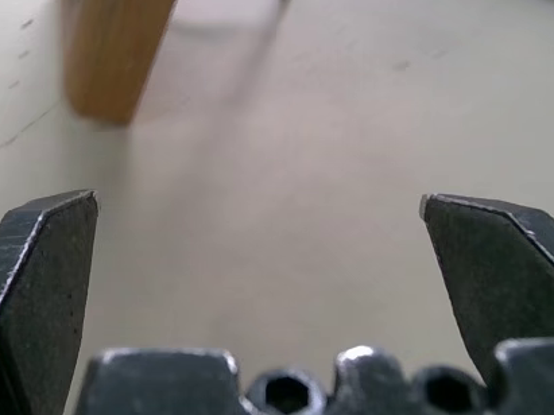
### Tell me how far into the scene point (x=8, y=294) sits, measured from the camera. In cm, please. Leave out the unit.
6.0

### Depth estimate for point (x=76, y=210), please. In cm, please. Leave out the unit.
8.9

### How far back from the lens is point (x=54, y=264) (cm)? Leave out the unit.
7.5

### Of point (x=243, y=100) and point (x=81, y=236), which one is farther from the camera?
point (x=243, y=100)

